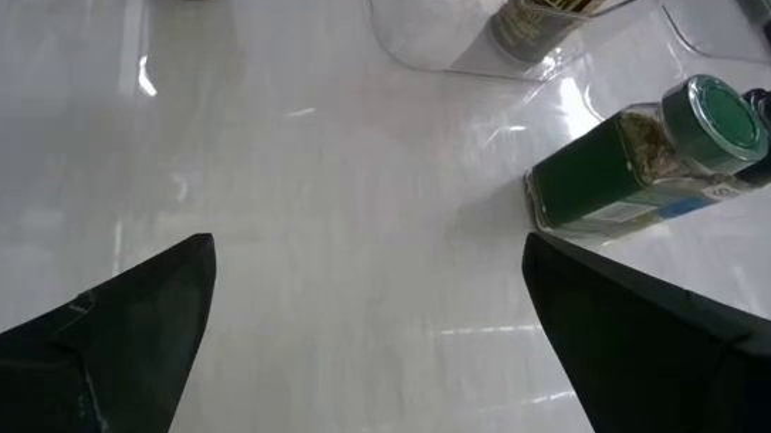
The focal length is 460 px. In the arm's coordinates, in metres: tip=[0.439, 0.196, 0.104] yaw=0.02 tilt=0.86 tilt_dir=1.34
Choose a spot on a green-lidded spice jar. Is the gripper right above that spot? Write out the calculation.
Green-lidded spice jar: at (646, 169)
Going straight down, the gripper lands at: (288, 332)
Gap right in the picture ≈ 0.149 m
Gap up in the picture ≈ 0.068 m
Picture right, in the arm's axes = (cos(yaw), sin(yaw)) = (cos(0.02), sin(0.02)) = (1.000, 0.020)
Picture up, in the arm's axes = (-sin(yaw), cos(yaw)) = (-0.020, 1.000)
Move = gap right * picture right + gap up * picture up = 0.149 * (1.000, 0.020) + 0.068 * (-0.020, 1.000) = (0.148, 0.071) m
New position = tip + move = (0.439, 0.196) + (0.148, 0.071) = (0.587, 0.267) m
Distance to move = sqrt(0.148^2 + 0.071^2) = 0.164 m
Lined up (within 0.02 m)? 0.164 >= 0.02, so no
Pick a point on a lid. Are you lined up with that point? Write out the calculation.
Lid: at (713, 125)
Going straight down, the gripper lands at: (288, 332)
Gap right in the picture ≈ 0.158 m
Gap up in the picture ≈ 0.075 m
Picture right, in the arm's axes = (cos(yaw), sin(yaw)) = (cos(0.02), sin(0.02)) = (1.000, 0.020)
Picture up, in the arm's axes = (-sin(yaw), cos(yaw)) = (-0.020, 1.000)
Move = gap right * picture right + gap up * picture up = 0.158 * (1.000, 0.020) + 0.075 * (-0.020, 1.000) = (0.157, 0.078) m
New position = tip + move = (0.439, 0.196) + (0.157, 0.078) = (0.596, 0.274) m
Distance to move = sqrt(0.157^2 + 0.078^2) = 0.175 m
Lined up (within 0.02 m)? 0.175 >= 0.02, so no
